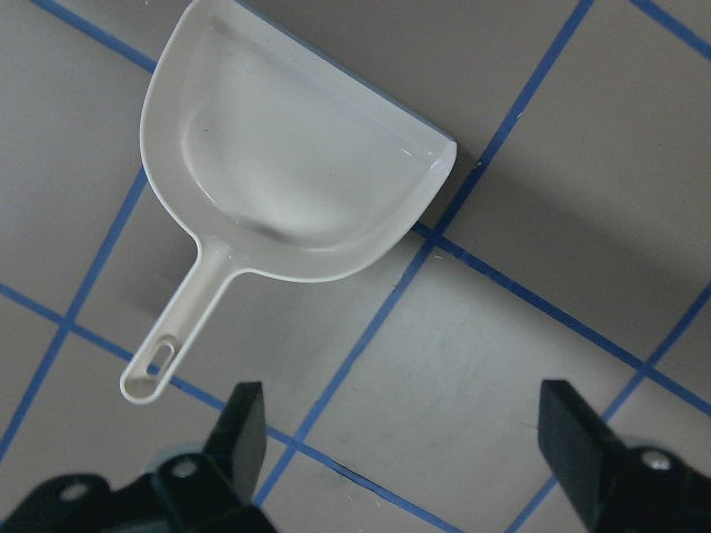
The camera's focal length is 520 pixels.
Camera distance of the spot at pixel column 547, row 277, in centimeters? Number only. 45.9
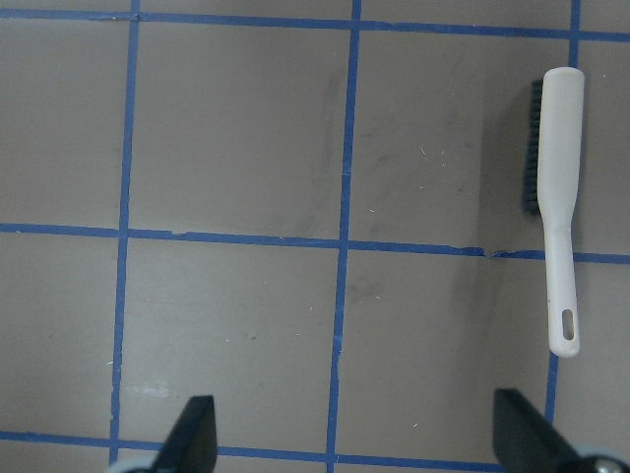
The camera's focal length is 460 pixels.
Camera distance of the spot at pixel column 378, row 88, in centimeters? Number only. 49.3
